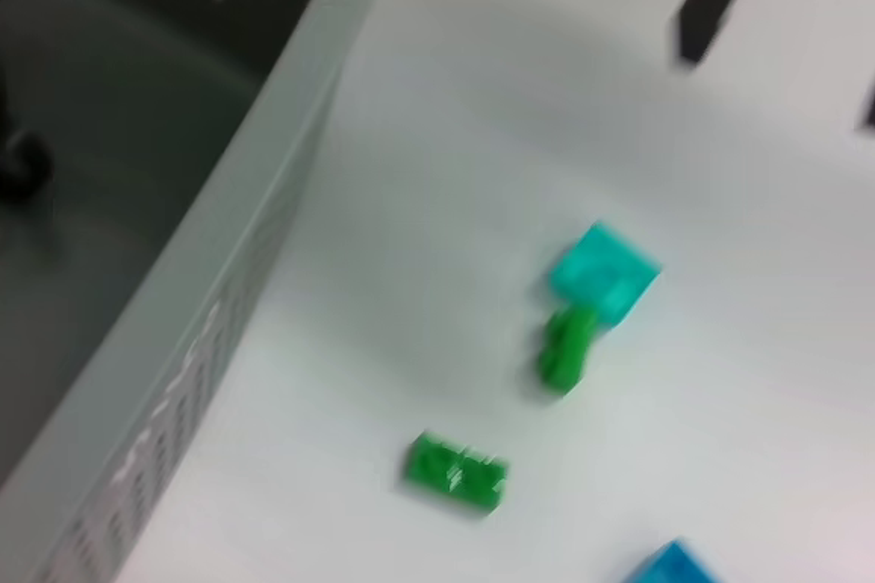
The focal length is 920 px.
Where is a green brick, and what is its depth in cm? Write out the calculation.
Pixel: (470, 477)
Opposite edges: (409, 455), (503, 489)
Size in pixels = √((503 − 409)² + (489 − 455)²) = 100 px
True size ≈ 3.3 cm
Depth = focal length × true size ÷ size in pixels = 920 × 3.3 ÷ 100 = 30.4 cm
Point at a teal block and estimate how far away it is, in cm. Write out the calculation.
Pixel: (603, 273)
Opposite edges: (570, 251), (636, 301)
Size in pixels = √((636 − 570)² + (301 − 251)²) = 83 px
True size ≈ 3.1 cm
Depth = focal length × true size ÷ size in pixels = 920 × 3.1 ÷ 83 = 34.4 cm
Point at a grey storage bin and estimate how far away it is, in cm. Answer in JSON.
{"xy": [176, 79], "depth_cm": 35.1}
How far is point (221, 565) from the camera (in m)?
0.277
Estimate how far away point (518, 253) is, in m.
0.356
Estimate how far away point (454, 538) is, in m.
0.298
